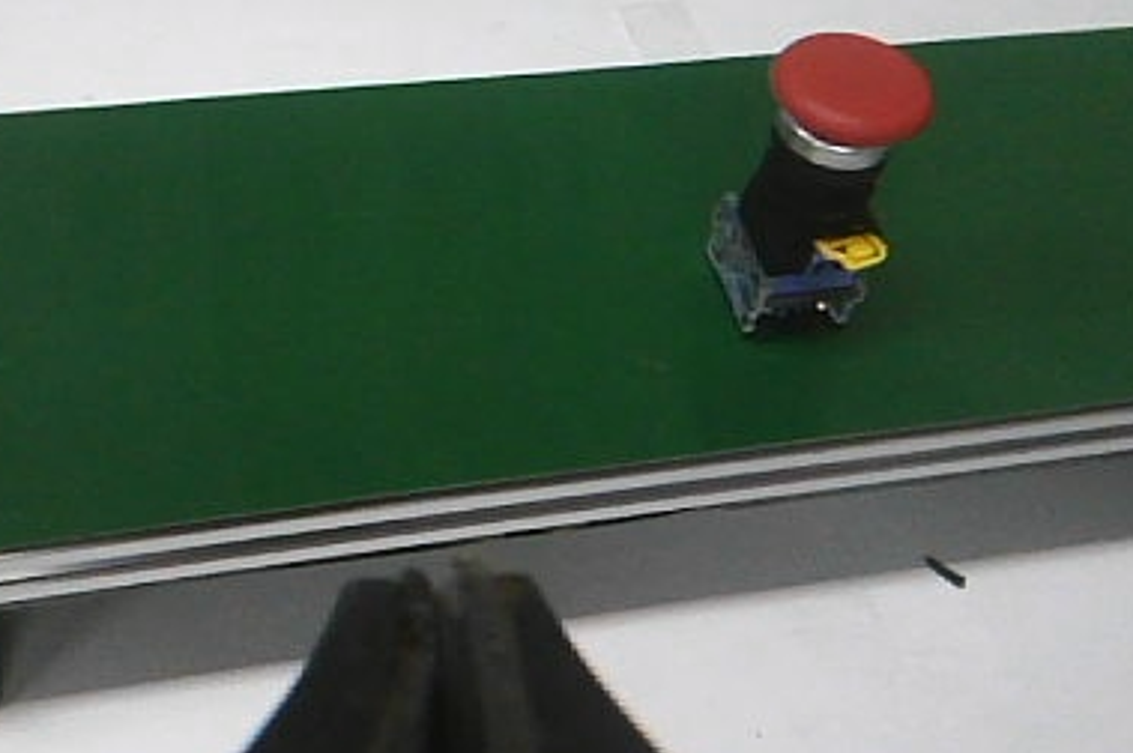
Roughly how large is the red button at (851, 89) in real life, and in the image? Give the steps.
Real size: about 3.6 cm
Edge pixels: (775, 89), (931, 89)
Apparent size = 931 - 775 = 156 px
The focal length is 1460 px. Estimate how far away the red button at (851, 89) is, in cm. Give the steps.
Distance = focal length * real size / apparent size = 1460 * 3.6 / 156 = 33.7 cm
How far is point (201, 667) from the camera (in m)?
0.389
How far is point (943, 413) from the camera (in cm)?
37.8
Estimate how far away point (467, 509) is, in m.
0.351
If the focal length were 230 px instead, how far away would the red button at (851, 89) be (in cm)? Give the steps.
Distance = focal length * real size / apparent size = 230 * 3.6 / 156 = 5.3 cm
